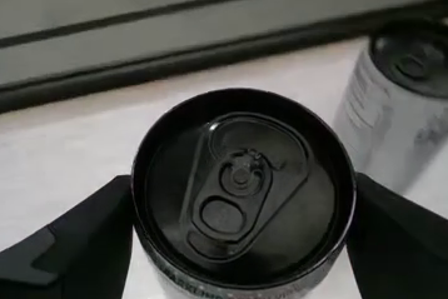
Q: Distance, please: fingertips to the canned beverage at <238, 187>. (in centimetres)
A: 1.2 cm.
